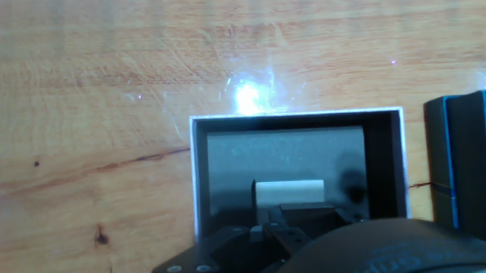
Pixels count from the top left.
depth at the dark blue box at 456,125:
27.3 cm
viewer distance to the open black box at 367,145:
29.9 cm
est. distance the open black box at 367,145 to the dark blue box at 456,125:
6.8 cm
